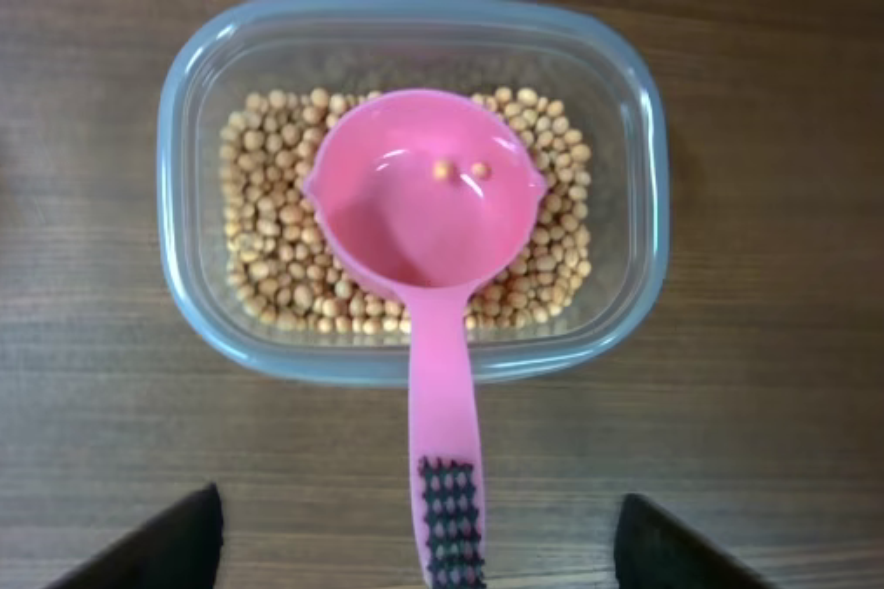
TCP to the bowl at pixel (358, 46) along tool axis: 13.1 cm
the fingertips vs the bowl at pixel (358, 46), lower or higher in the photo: lower
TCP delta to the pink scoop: right by 0.2 cm, up by 1.3 cm and forward by 12.1 cm
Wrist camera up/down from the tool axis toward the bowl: up
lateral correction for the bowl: left
